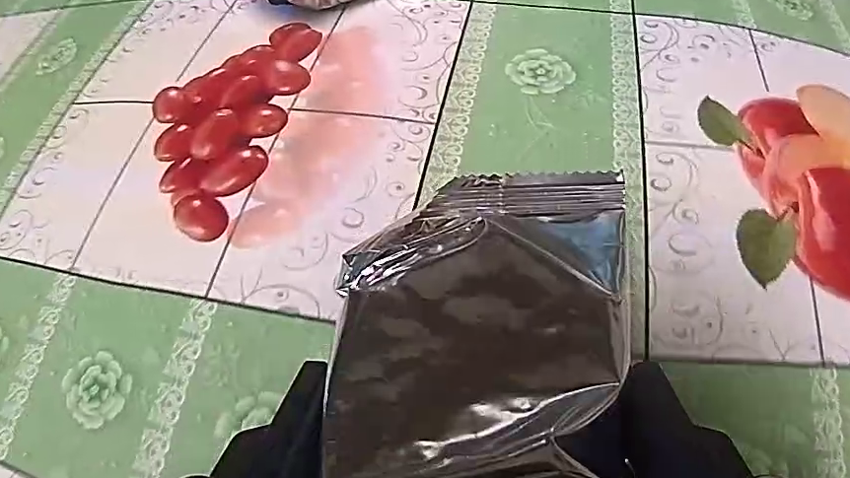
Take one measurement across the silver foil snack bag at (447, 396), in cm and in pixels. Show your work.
Real size ≈ 5.2 cm
Endpoints: (323, 409), (622, 379)
Size in pixels = √((622 − 323)² + (409 − 379)²) = 301 px
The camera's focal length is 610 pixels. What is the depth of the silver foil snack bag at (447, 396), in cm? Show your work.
Distance = focal length × real size ÷ size in pixels = 610 × 5.2 ÷ 301 = 10.5 cm
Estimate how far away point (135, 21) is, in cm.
21.9
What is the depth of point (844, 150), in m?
0.17
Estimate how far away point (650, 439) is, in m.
0.09
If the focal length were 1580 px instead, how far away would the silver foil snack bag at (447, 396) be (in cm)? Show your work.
Distance = focal length × real size ÷ size in pixels = 1580 × 5.2 ÷ 301 = 27.3 cm
